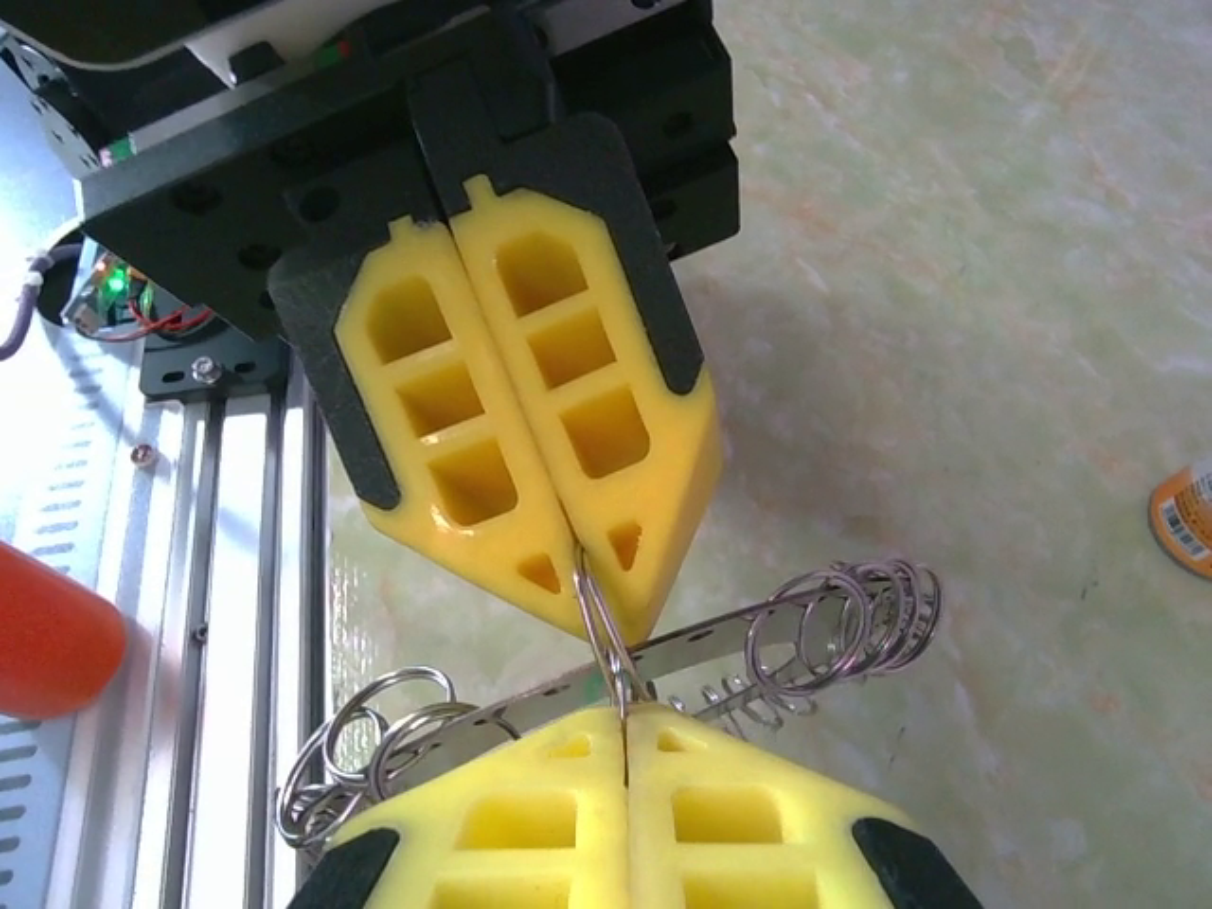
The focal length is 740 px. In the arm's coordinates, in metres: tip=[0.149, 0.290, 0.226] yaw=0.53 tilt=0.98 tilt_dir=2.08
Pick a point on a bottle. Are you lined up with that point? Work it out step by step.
Bottle: at (61, 633)
Spot straight below the gripper: (605, 851)
Offset right in the image ≈ -0.200 m
Offset up in the image ≈ 0.070 m
Image right, in the arm's axes = (cos(yaw), sin(yaw)) = (cos(0.53), sin(0.53)) = (0.863, 0.506)
Image up, in the arm's axes = (-sin(yaw), cos(yaw)) = (-0.506, 0.863)
Move = offset right × image right + offset up × image up = -0.200 × (0.863, 0.506) + 0.070 × (-0.506, 0.863) = (-0.208, -0.041) m
Goal = tip + move = (0.149, 0.290) + (-0.208, -0.041) = (-0.059, 0.249) m
Length of the move = √((-0.208)² + (-0.041)²) = 0.212 m
Lined up (within 0.02 m)? 0.212 ≥ 0.02, so no
